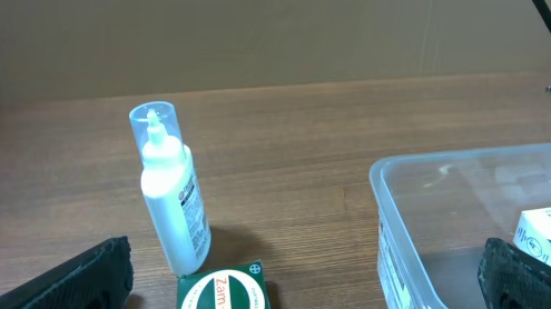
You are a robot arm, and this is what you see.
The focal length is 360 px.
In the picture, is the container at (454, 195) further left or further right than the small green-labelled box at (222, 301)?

Right.

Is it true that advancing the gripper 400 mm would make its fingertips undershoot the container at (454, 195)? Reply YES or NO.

NO.

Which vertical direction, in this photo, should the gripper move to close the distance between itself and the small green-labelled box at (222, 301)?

Down.

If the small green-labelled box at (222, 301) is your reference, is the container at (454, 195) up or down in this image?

Up.

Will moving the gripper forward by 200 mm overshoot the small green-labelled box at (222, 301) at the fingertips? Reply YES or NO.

YES.

